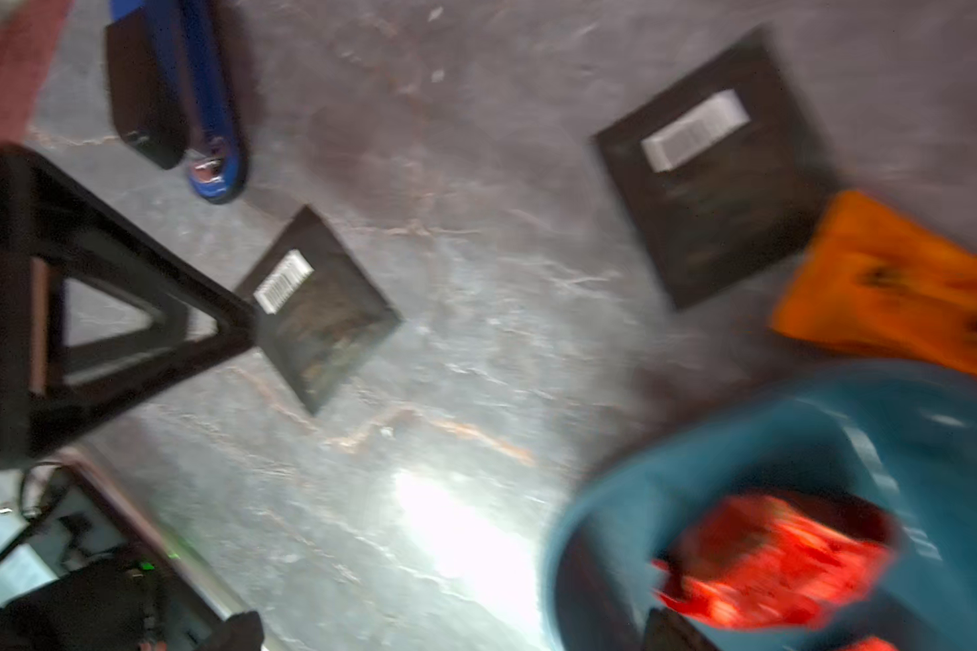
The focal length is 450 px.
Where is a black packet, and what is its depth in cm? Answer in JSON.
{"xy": [726, 183], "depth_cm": 20.6}
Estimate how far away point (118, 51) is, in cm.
22.8
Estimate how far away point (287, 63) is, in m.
0.262
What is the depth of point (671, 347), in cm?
21.8
